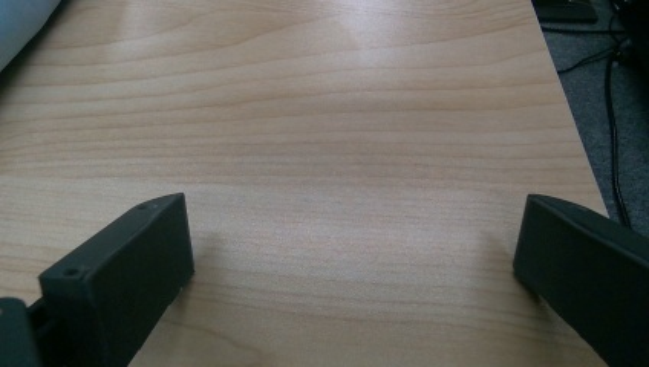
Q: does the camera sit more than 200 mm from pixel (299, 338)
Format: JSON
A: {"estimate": false}
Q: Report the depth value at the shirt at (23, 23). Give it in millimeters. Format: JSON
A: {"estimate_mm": 126}
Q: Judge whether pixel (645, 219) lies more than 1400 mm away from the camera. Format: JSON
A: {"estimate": false}
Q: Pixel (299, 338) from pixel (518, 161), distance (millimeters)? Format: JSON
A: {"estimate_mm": 91}
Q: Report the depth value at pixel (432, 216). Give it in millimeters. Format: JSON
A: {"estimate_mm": 104}
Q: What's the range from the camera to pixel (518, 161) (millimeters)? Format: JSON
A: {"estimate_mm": 113}
